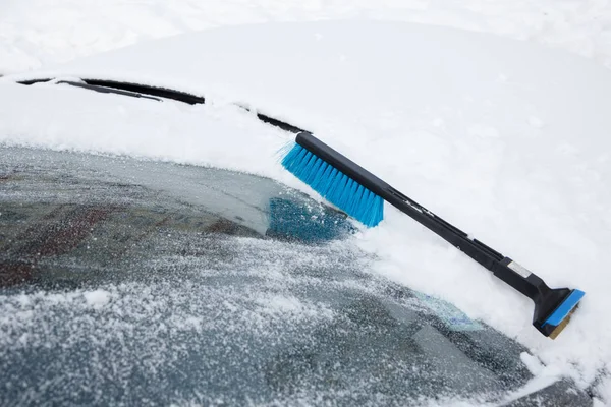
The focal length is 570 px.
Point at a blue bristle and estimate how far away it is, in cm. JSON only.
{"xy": [335, 185], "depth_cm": 106.0}
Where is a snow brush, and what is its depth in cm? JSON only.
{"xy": [372, 207], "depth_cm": 101.9}
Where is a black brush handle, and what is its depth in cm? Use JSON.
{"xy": [434, 223], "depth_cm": 94.6}
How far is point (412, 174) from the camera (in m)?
1.079
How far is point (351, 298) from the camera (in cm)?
84.8
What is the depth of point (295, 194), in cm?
107.2
